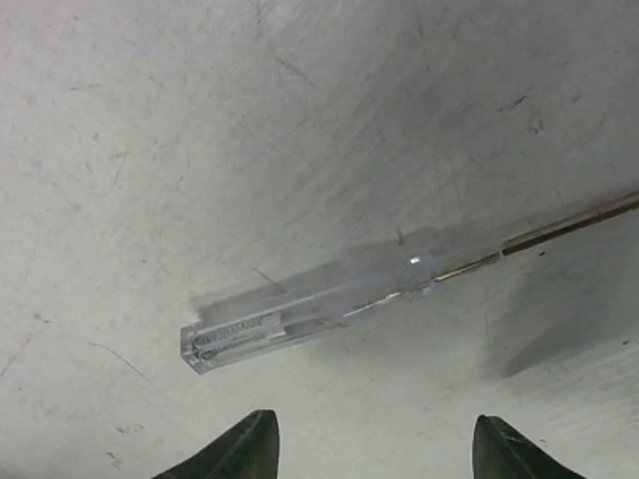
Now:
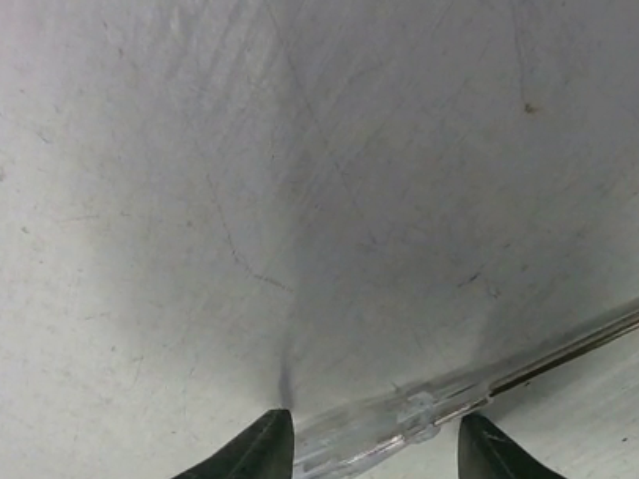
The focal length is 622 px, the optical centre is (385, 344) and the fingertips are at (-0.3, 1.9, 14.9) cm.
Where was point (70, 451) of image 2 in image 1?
[23, 270]
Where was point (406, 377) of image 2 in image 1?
[415, 223]
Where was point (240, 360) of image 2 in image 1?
[236, 174]
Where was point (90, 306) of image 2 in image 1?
[78, 72]
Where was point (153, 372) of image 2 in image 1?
[135, 176]
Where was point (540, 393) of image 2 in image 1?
[553, 267]
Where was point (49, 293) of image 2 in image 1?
[33, 45]
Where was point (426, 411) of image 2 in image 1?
[429, 266]
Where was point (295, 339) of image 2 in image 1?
[303, 154]
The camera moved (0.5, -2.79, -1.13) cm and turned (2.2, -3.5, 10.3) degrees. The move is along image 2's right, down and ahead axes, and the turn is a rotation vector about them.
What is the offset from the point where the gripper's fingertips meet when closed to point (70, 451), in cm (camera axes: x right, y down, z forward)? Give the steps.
Match in image 1: (23, 270)
Lens distortion: small
Without the rotation = (23, 270) rotated by (-2.2, 3.5, -10.3) degrees = (68, 356)
Shift in y = 356 - 451 = -95 px
Pixels from centre = 356 - 344 = 12 px
Depth = (focal length × move down - pixels from centre × move ahead) / shift = (622 × (-2.79) - 12 × (-1.13)) / (-95) = (-1735.38 - (-13.56)) / (-95) = -1721.82 / (-95) = 18.1 cm
Right of the camera = (x - centre x) × depth / focal length = (70 - 385) × 18.1 / 622 = -9.2 cm
Down from the camera = (y - centre y) × depth / focal length = (451 - 344) × 18.1 / 622 = 3.1 cm
From the fingertips = (right, down, depth) - fingertips = (-9.2, 3.1, 18.1) - (-0.3, 1.9, 14.9) = (-8.9, 1.2, 3.2) cm
Is that point where the fingertips would close? no
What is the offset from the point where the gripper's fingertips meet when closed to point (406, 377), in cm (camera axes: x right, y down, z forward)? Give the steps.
Match in image 1: (415, 223)
Lens distortion: small
Without the rotation = (415, 223) rotated by (-2.2, 3.5, -10.3) degrees = (433, 240)
Shift in y = 240 - 377 = -137 px
Pixels from centre = 240 - 344 = -104 px
Depth = (focal length × move down - pixels from centre × move ahead) / shift = (622 × (-2.79) - (-104) × (-1.13)) / (-137) = (-1735.38 - 117.52) / (-137) = -1852.9 / (-137) = 13.5 cm
Right of the camera = (x - centre x) × depth / focal length = (406 - 385) × 13.5 / 622 = 0.5 cm
Down from the camera = (y - centre y) × depth / focal length = (377 - 344) × 13.5 / 622 = 0.7 cm
From the fingertips = (right, down, depth) - fingertips = (0.5, 0.7, 13.5) - (-0.3, 1.9, 14.9) = (0.8, -1.2, -1.4) cm
Is that point where the fingertips would close? maybe
